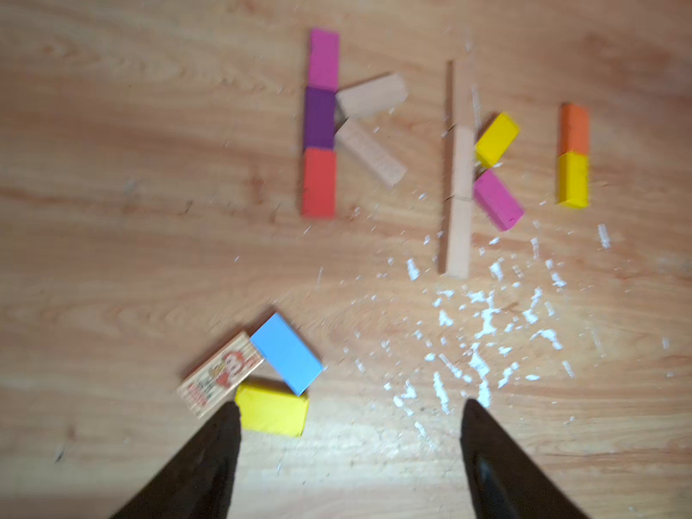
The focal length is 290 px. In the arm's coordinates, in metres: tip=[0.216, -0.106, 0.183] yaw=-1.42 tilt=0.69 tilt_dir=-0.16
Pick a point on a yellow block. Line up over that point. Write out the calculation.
Yellow block: pixel (273, 411)
Going straight down, the gripper lands at: (304, 349)
Error right in the picture ~ -0.023 m
Error up in the picture ~ -0.045 m
Picture right, in the arm's axes = (cos(yaw), sin(yaw)) = (cos(-1.42), sin(-1.42)) = (0.150, -0.989)
Picture up, in the arm's axes = (-sin(yaw), cos(yaw)) = (0.989, 0.150)
Move = error right * picture right + error up * picture up = -0.023 * (0.150, -0.989) + (-0.045) * (0.989, 0.150) = (-0.048, 0.016) m
Goal = tip + move = (0.216, -0.106) + (-0.048, 0.016) = (0.168, -0.090) m
Length of the move = sqrt((-0.048)**2 + 0.016**2) = 0.051 m
Lined up before the move (within 0.02 m)? 0.051 >= 0.02, so no
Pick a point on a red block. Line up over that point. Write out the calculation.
Red block: pixel (320, 159)
Going straight down, the gripper lands at: (304, 349)
Error right in the picture ~ 0.010 m
Error up in the picture ~ 0.159 m
Picture right, in the arm's axes = (cos(yaw), sin(yaw)) = (cos(-1.42), sin(-1.42)) = (0.150, -0.989)
Picture up, in the arm's axes = (-sin(yaw), cos(yaw)) = (0.989, 0.150)
Move = error right * picture right + error up * picture up = 0.010 * (0.150, -0.989) + 0.159 * (0.989, 0.150) = (0.159, 0.014) m
Goal = tip + move = (0.216, -0.106) + (0.159, 0.014) = (0.375, -0.092) m
Length of the move = sqrt(0.159**2 + 0.014**2) = 0.160 m
Lined up before the move (within 0.02 m)? 0.160 >= 0.02, so no
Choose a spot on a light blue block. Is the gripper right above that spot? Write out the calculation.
Light blue block: pixel (277, 341)
Going straight down, the gripper lands at: (304, 349)
Error right in the picture ~ -0.022 m
Error up in the picture ~ 0.006 m
Picture right, in the arm's axes = (cos(yaw), sin(yaw)) = (cos(-1.42), sin(-1.42)) = (0.150, -0.989)
Picture up, in the arm's axes = (-sin(yaw), cos(yaw)) = (0.989, 0.150)
Move = error right * picture right + error up * picture up = -0.022 * (0.150, -0.989) + 0.006 * (0.989, 0.150) = (0.003, 0.023) m
Goal = tip + move = (0.216, -0.106) + (0.003, 0.023) = (0.219, -0.083) m
Length of the move = sqrt(0.003**2 + 0.023**2) = 0.023 m
Lined up (within 0.02 m)? 0.023 >= 0.02, so no
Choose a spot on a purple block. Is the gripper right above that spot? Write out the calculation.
Purple block: pixel (493, 197)
Going straight down, the gripper lands at: (304, 349)
Error right in the picture ~ 0.195 m
Error up in the picture ~ 0.140 m
Picture right, in the arm's axes = (cos(yaw), sin(yaw)) = (cos(-1.42), sin(-1.42)) = (0.150, -0.989)
Picture up, in the arm's axes = (-sin(yaw), cos(yaw)) = (0.989, 0.150)
Move = error right * picture right + error up * picture up = 0.195 * (0.150, -0.989) + 0.140 * (0.989, 0.150) = (0.168, -0.172) m
Goal = tip + move = (0.216, -0.106) + (0.168, -0.172) = (0.384, -0.278) m
Length of the move = sqrt(0.168**2 + (-0.172)**2) = 0.240 m
Lined up (within 0.02 m)? 0.240 >= 0.02, so no
